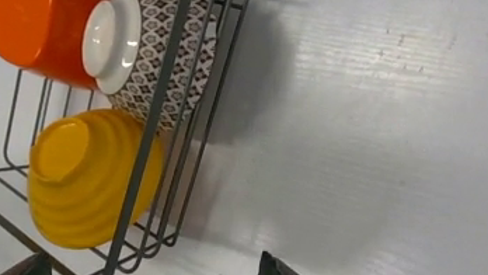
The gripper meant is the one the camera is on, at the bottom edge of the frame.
**Would the gripper still be short of the red-orange bowl at x=51, y=13 after advancing 7 inches in the direction it points? Return a boolean.**
true

**In this picture, the red-orange bowl at x=51, y=13 is left of the gripper or right?**
left

